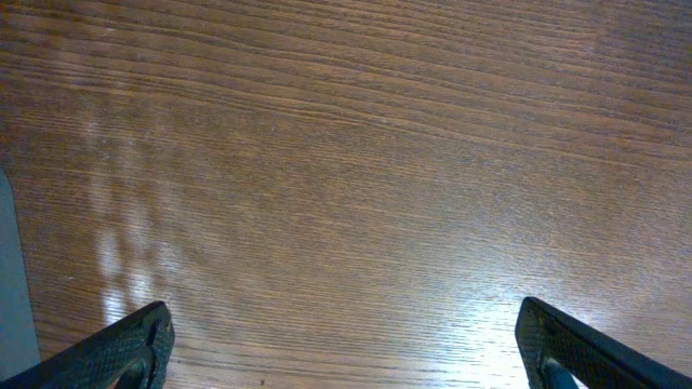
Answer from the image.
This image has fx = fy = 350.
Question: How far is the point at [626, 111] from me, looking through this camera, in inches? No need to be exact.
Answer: 7 in

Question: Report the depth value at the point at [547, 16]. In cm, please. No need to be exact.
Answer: 17 cm

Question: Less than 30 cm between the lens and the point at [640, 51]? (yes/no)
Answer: Yes

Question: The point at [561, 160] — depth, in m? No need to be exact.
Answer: 0.19 m

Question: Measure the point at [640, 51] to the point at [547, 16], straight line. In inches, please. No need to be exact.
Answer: 2 in

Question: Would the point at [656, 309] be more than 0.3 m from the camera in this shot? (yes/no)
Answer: No

